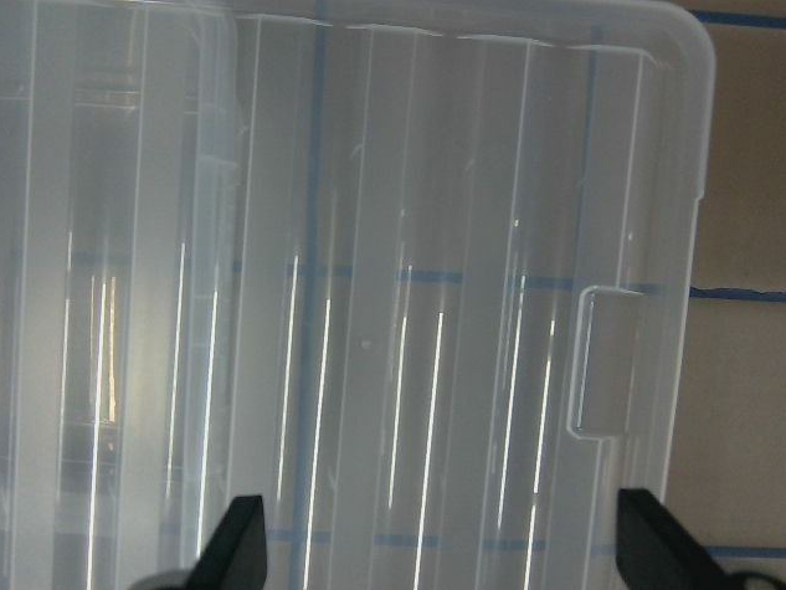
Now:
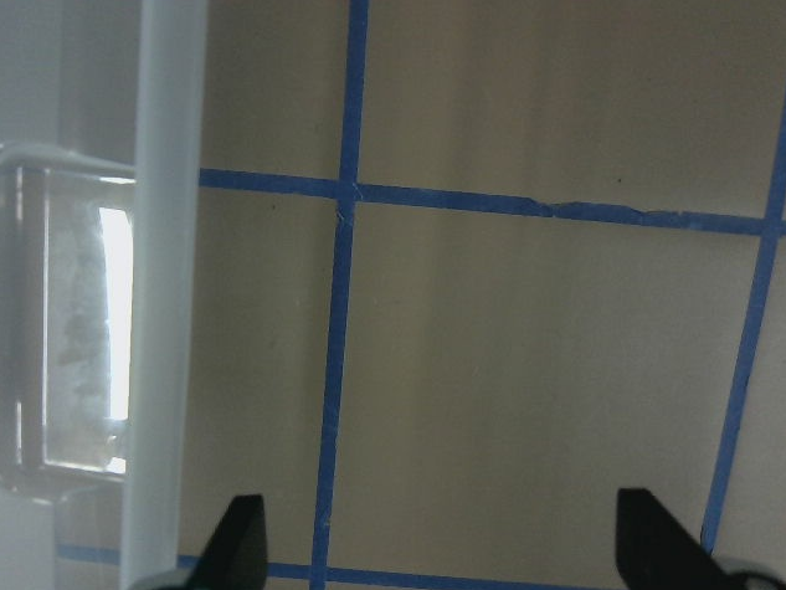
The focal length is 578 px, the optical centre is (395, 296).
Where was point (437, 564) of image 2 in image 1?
hidden
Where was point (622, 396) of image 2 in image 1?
[756, 410]
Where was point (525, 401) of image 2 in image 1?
[695, 416]
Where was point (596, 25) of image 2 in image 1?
[729, 183]
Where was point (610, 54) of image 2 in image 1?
[737, 199]
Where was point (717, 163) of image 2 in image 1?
out of view
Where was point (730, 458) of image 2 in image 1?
out of view
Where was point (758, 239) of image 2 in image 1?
out of view
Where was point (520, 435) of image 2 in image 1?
[692, 439]
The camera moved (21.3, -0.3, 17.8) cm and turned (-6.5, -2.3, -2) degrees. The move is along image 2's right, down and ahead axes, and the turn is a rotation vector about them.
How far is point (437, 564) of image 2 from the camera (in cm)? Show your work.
In image 1: hidden, so can't triangulate
Depth by eye ≈ 36.4 cm
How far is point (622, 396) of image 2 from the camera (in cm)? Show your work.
In image 1: (756, 410)
Lens distortion: small
Corrected for the turn = (756, 410) rotated by (6.5, 2.3, 2) degrees = (779, 358)
Shift in x = 779 - 622 = 157 px
Pixels from centre = 779 - 395 = 384 px
Depth = (focal length · move right - pixels from centre · move ahead) / shift = (578 · 21.3 - 384 · 17.8) / 157 = (12311.4 - 6835.2) / 157 = 5476.2 / 157 = 34.9 cm
